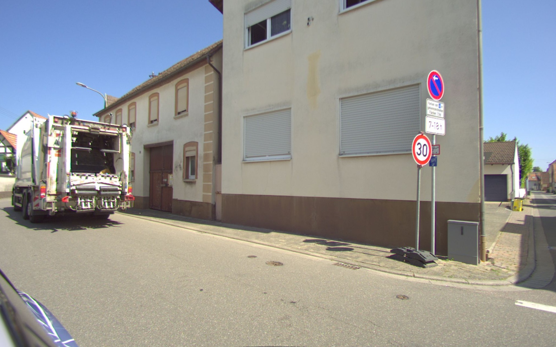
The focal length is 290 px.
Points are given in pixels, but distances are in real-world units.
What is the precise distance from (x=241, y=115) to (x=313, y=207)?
157 inches

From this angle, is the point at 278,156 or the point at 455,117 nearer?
the point at 455,117

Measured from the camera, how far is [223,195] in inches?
418

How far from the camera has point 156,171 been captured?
14.8 meters

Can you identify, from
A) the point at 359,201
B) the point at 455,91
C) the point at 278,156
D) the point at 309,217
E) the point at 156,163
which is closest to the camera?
the point at 455,91

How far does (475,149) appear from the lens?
5.77 metres

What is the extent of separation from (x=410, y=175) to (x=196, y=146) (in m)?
8.07

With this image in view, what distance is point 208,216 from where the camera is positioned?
1086cm

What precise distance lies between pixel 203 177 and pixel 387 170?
6890 mm

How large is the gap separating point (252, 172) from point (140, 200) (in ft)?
11.3

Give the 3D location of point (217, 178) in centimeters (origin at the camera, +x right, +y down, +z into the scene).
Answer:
(-213, 23, 1086)

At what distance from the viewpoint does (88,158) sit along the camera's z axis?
32.2ft

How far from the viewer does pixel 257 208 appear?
9.29 metres

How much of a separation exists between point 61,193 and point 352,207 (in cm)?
789

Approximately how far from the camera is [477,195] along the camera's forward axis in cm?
571

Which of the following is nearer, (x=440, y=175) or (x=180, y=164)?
(x=440, y=175)

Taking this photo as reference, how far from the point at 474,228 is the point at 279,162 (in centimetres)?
506

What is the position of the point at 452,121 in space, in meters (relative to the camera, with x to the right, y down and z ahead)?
(3.69, -1.01, 5.95)

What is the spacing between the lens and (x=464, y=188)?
5859 mm

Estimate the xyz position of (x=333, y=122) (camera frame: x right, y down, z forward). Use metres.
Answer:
(1.59, -1.29, 7.70)

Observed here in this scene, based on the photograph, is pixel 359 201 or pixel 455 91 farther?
pixel 359 201

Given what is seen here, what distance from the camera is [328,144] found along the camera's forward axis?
25.4 ft

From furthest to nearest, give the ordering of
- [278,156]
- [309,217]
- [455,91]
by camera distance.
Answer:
[278,156]
[309,217]
[455,91]
